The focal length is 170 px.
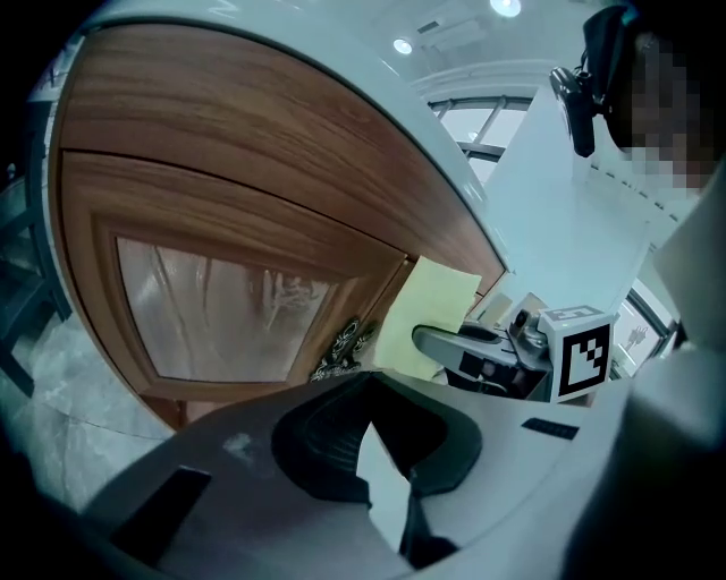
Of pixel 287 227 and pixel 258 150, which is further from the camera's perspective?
pixel 287 227

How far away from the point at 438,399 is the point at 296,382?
0.755 ft

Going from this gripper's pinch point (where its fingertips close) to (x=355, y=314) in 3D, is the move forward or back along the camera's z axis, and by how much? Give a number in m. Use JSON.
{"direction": "forward", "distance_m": 0.071}

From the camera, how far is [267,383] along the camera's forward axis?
0.664ft

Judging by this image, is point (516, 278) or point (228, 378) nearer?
point (228, 378)

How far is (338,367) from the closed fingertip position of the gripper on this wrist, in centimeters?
14.3

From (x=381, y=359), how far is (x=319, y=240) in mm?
151

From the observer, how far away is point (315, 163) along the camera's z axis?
0.270 ft

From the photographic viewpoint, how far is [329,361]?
0.214 m

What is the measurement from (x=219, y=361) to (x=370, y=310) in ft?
0.600

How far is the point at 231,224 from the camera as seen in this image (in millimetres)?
83

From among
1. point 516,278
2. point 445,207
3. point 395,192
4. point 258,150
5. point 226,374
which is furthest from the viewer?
point 516,278

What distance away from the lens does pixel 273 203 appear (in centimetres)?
8.7

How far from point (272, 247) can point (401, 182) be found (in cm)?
9.9

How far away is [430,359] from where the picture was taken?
0.556 ft

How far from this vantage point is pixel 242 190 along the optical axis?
0.075 meters

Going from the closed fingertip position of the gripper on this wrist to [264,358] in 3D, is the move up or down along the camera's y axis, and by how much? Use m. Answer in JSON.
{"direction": "down", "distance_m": 0.027}

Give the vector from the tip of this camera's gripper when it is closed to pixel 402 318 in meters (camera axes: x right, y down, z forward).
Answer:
(0.031, -0.021, 0.068)

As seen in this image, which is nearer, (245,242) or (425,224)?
(245,242)

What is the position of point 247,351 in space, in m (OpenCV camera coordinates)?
(-0.127, 0.068, 0.158)

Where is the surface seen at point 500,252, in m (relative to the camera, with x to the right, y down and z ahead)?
(0.214, -0.059, 0.228)

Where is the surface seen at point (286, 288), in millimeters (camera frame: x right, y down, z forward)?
(-65, -1, 133)

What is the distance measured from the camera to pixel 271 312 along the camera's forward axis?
0.141 m

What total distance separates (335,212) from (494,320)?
2.501 metres

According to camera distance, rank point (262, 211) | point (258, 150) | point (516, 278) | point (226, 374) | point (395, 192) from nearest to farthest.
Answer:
point (258, 150), point (262, 211), point (395, 192), point (226, 374), point (516, 278)

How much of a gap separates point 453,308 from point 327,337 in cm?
13.7

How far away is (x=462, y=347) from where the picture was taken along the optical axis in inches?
5.29
